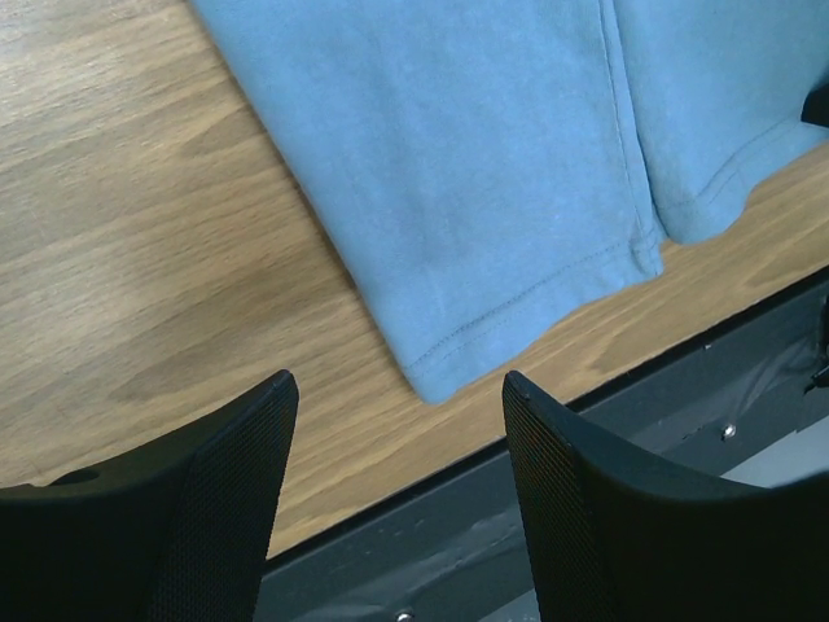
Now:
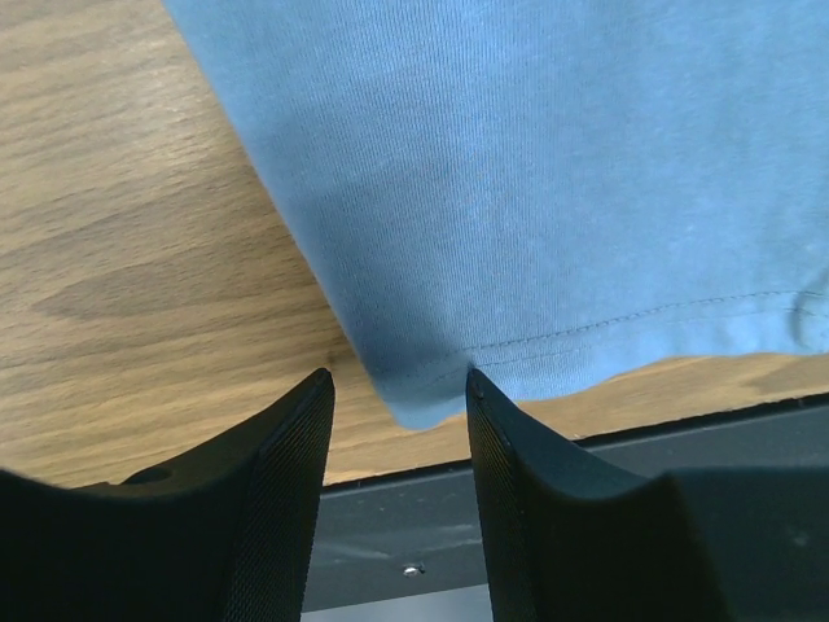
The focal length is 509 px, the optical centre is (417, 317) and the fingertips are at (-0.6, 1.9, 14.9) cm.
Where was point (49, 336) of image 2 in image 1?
[115, 420]
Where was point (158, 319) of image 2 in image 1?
[198, 390]
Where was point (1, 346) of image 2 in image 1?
[78, 436]
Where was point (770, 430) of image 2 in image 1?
[621, 405]
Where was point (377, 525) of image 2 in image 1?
[366, 572]
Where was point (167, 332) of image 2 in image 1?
[202, 400]
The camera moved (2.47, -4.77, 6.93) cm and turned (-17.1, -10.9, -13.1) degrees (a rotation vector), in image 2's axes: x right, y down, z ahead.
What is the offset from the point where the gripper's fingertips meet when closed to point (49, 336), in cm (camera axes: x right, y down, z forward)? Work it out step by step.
Same point in image 1: (115, 420)
Lens distortion: small
Corrected for the turn = (115, 420) rotated by (17.1, 10.9, 13.1) degrees = (236, 210)
Parallax in x = 236 - 49 = 187 px
Pixels from centre = 236 - 417 = -181 px
Depth = (focal length · move right - pixels from centre · move ahead) / parallax = (509 · 2.47 - (-181) · 6.93) / 187 = (1257.23 - (-1254.33)) / 187 = 2511.56 / 187 = 13.4 cm
Right of the camera = (x - centre x) · depth / focal length = (49 - 417) · 13.4 / 509 = -9.7 cm
Down from the camera = (y - centre y) · depth / focal length = (336 - 317) · 13.4 / 509 = 0.5 cm
Offset = (right, down, depth) - fingertips = (-9.7, 0.5, 13.4) - (-0.6, 1.9, 14.9) = (-9.1, -1.4, -1.5) cm
Between the fingers? no
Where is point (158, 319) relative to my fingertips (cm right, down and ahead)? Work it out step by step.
Same point in image 1: (198, 390)
Lens distortion: small
Corrected for the turn = (198, 390) rotated by (17.1, 10.9, 13.1) degrees = (310, 199)
Parallax in x = 310 - 158 = 152 px
Pixels from centre = 310 - 417 = -107 px
Depth = (focal length · move right - pixels from centre · move ahead) / parallax = (509 · 2.47 - (-107) · 6.93) / 152 = (1257.23 - (-741.51)) / 152 = 1998.74 / 152 = 13.1 cm
Right of the camera = (x - centre x) · depth / focal length = (158 - 417) · 13.1 / 509 = -6.7 cm
Down from the camera = (y - centre y) · depth / focal length = (319 - 317) · 13.1 / 509 = 0.1 cm
Offset = (right, down, depth) - fingertips = (-6.7, 0.1, 13.1) - (-0.6, 1.9, 14.9) = (-6.1, -1.8, -1.8) cm
Between the fingers? no
